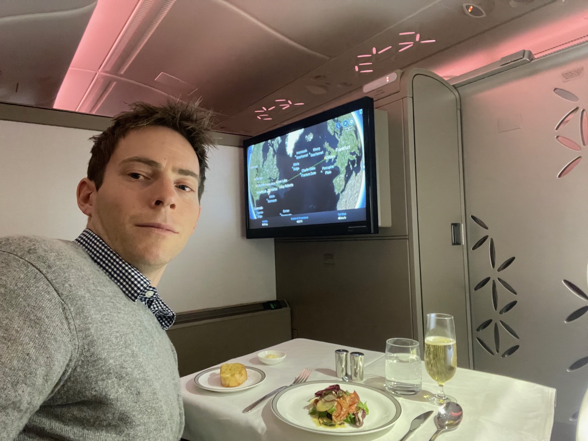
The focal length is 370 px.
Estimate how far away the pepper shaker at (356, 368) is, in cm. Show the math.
Edges: (356, 351), (356, 382)
True span ≈ 9.3 cm
Span in the image = 382 − 351 = 31 px
Distance from the camera = focal length × true span ÷ span in the image = 370 × 9.3 ÷ 31 = 111.0 cm
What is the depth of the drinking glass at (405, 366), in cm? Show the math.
Edges: (403, 338), (403, 394)
True span ≈ 15.8 cm
Span in the image = 394 − 338 = 56 px
Distance from the camera = focal length × true span ÷ span in the image = 370 × 15.8 ÷ 56 = 104.4 cm
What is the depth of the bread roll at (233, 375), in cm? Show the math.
Edges: (220, 375), (247, 375)
True span ≈ 8.1 cm
Span in the image = 247 − 220 = 27 px
Distance from the camera = focal length × true span ÷ span in the image = 370 × 8.1 ÷ 27 = 111.0 cm
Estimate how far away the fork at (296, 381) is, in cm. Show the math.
Edges: (245, 413), (311, 369)
True span ≈ 24.1 cm
Span in the image = √((311 − 245)² + (413 − 369)²) = 79 px
Distance from the camera = focal length × true span ÷ span in the image = 370 × 24.1 ÷ 79 = 112.9 cm
